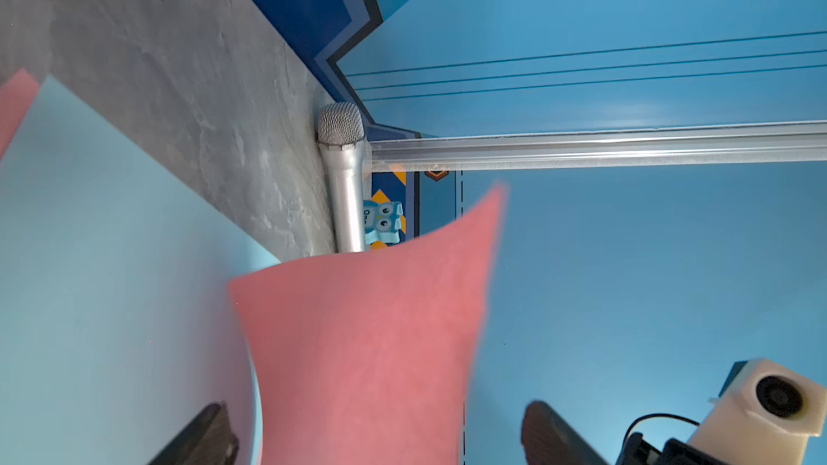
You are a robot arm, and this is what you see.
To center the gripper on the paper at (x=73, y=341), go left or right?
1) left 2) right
1
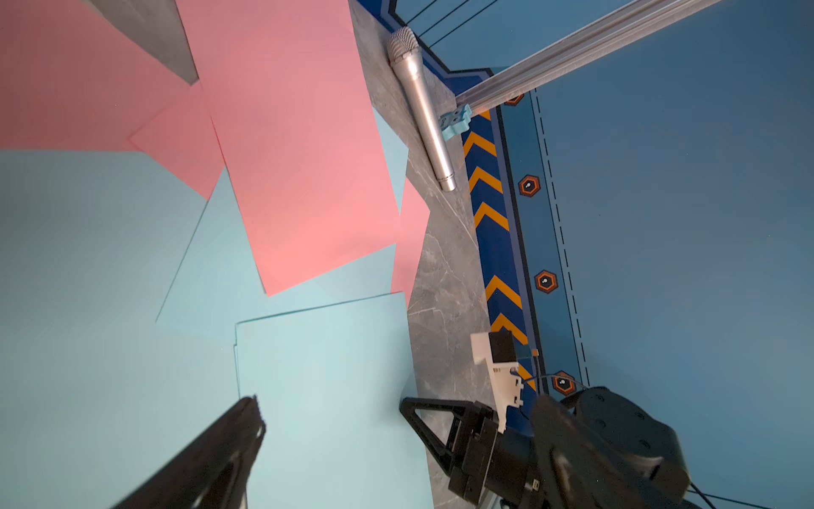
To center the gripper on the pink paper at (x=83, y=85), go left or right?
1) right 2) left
2
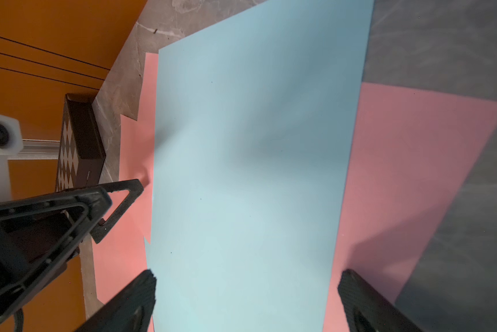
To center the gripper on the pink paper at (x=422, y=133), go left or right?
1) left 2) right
2
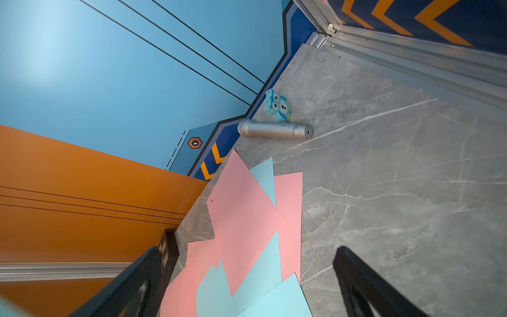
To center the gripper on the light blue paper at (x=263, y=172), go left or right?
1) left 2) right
2
